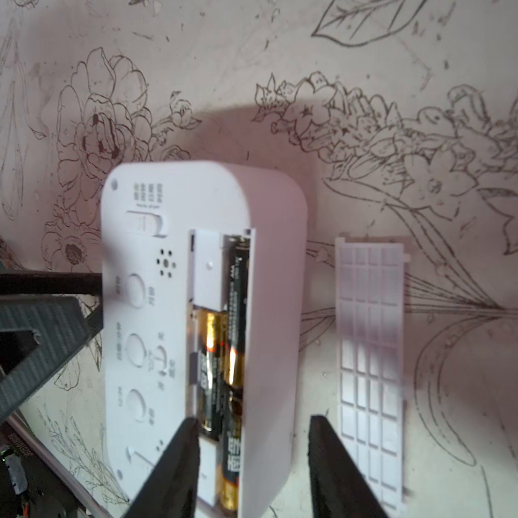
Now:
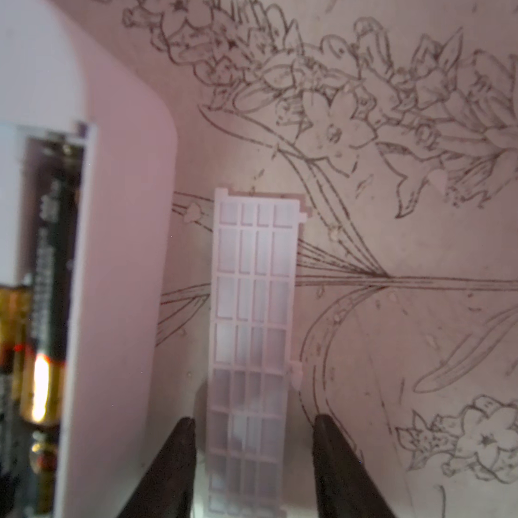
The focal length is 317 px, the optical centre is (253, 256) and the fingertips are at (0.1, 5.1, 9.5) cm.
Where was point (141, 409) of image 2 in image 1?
[290, 392]
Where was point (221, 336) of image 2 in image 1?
[345, 348]
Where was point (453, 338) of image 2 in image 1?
out of view
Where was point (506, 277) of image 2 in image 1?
out of view
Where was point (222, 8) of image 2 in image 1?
[336, 107]
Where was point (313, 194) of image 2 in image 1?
[418, 237]
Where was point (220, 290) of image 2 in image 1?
[342, 313]
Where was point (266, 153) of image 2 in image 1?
[375, 207]
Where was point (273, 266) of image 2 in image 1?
[383, 296]
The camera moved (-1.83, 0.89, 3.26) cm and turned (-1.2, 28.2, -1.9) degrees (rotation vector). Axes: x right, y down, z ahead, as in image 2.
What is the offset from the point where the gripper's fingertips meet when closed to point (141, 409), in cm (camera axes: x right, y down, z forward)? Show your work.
Same point in image 1: (290, 392)
Lens distortion: small
Corrected for the turn = (290, 392) rotated by (1.2, -28.2, 1.9) degrees = (123, 392)
Parallax in x = 123 − 141 = -18 px
Pixels from centre = 123 − 253 = -130 px
Depth = (focal length × move right − pixels from centre × move ahead) / parallax = (317 × (-1.83) − (-130) × 3.26) / (-18) = (-580.11 − (-423.8)) / (-18) = -156.31 / (-18) = 8.7 cm
Right of the camera ≈ -3.1 cm
Down from the camera ≈ 3.9 cm
Offset = (right, down, depth) − fingertips = (-3.1, 3.9, 8.7) − (0.1, 5.1, 9.5) = (-3.2, -1.2, -0.8) cm
Between the fingers? maybe
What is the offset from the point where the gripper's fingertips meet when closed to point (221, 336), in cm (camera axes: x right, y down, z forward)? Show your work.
Same point in image 1: (345, 348)
Lens distortion: small
Corrected for the turn = (345, 348) rotated by (1.2, -28.2, 1.9) degrees = (183, 340)
Parallax in x = 183 − 221 = -38 px
Pixels from centre = 183 − 253 = -70 px
Depth = (focal length × move right − pixels from centre × move ahead) / parallax = (317 × (-1.83) − (-70) × 3.26) / (-38) = (-580.11 − (-228.2)) / (-38) = -351.91 / (-38) = 9.3 cm
Right of the camera = (x − centre x) × depth / focal length = (221 − 253) × 9.3 / 317 = -0.9 cm
Down from the camera = (y − centre y) × depth / focal length = (336 − 256) × 9.3 / 317 = 2.3 cm
Offset = (right, down, depth) − fingertips = (-0.9, 2.3, 9.3) − (0.1, 5.1, 9.5) = (-1.0, -2.8, -0.2) cm
Between the fingers? no
